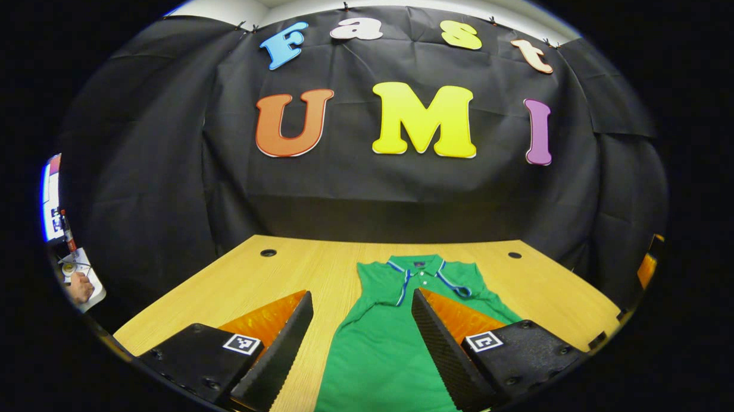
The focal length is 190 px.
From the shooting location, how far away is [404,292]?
1.277 ft

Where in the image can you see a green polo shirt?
(380, 350)

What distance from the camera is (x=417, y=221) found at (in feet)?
2.094

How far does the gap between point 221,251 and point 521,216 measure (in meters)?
1.278

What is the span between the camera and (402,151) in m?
0.595

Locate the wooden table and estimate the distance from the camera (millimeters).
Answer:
(236,291), 345 millimeters

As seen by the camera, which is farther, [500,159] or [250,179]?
[250,179]

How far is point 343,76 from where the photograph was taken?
0.568 m

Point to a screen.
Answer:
(50, 195)

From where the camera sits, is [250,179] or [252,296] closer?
[252,296]

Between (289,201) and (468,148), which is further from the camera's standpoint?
(289,201)

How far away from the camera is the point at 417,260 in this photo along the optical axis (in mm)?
530

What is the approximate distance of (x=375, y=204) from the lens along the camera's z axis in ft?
2.068

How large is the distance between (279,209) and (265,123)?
384mm

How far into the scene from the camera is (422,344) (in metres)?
0.236

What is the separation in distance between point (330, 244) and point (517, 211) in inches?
28.30

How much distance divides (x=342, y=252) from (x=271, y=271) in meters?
0.236

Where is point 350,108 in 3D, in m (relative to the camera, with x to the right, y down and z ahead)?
(-0.059, -0.393, 0.594)

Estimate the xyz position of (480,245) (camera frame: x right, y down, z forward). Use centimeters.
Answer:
(42.7, 16.8, 61.1)

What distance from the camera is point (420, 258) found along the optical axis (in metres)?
0.545
